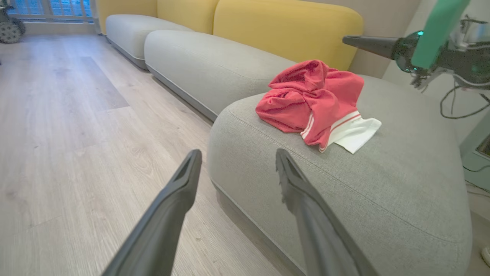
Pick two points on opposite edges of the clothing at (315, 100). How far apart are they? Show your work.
Actual size ≈ 25.4 cm
Edge pixels: (274, 78), (374, 133)
Size in pixels = √((374 − 274)² + (133 − 78)²) = 114 px
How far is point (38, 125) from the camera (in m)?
0.80
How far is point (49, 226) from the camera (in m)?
0.48
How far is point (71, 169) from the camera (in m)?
0.64
